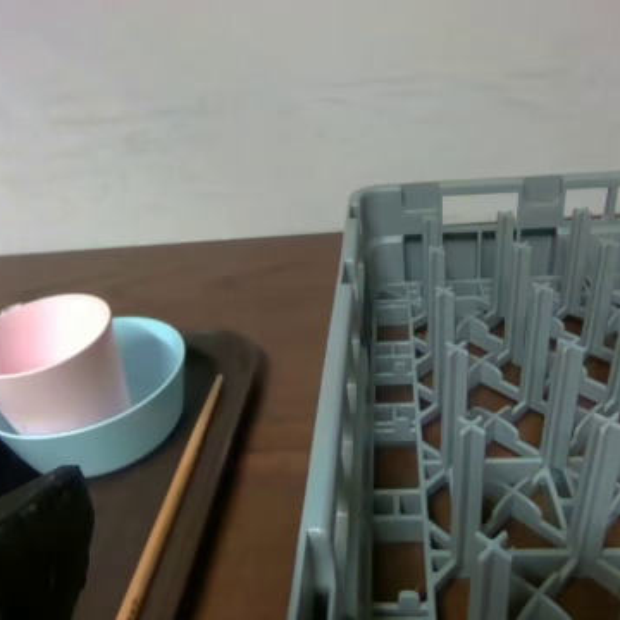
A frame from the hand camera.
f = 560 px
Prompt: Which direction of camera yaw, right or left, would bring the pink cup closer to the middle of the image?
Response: left

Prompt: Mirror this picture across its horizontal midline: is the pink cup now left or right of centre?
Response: left

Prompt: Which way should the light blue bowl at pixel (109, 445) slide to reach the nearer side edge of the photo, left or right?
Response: left

